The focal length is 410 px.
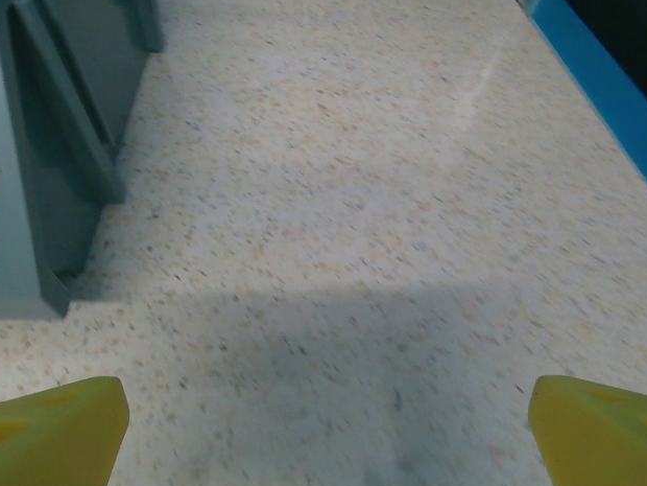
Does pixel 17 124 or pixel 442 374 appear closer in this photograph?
pixel 17 124

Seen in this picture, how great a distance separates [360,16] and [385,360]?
0.970ft

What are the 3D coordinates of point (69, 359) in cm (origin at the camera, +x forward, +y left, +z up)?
(17.1, 10.8, -4.9)

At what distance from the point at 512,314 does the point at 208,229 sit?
163 millimetres

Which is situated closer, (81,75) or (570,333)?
(81,75)

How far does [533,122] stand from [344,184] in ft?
0.520

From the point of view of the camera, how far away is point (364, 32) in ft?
1.099

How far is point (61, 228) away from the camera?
172 millimetres

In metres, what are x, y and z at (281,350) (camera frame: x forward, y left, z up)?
(0.184, 0.019, -0.049)

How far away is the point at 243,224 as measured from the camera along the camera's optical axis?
0.718 ft

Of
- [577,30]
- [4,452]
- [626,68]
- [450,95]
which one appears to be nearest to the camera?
[4,452]

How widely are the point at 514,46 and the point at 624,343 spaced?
0.264 m

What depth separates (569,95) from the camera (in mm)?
320

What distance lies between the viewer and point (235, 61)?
0.296 meters

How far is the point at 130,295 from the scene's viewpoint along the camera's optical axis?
0.190 m

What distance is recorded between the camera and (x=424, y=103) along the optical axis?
0.293 metres

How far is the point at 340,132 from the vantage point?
0.875 feet

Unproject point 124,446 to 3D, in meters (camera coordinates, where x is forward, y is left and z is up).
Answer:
(0.156, 0.077, -0.079)

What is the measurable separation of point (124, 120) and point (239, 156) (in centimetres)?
7.3

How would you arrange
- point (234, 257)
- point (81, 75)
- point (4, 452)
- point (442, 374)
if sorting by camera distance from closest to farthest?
point (4, 452), point (81, 75), point (442, 374), point (234, 257)

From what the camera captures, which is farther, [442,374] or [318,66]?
[318,66]

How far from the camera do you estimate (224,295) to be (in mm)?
196

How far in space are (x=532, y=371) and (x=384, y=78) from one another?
0.724ft
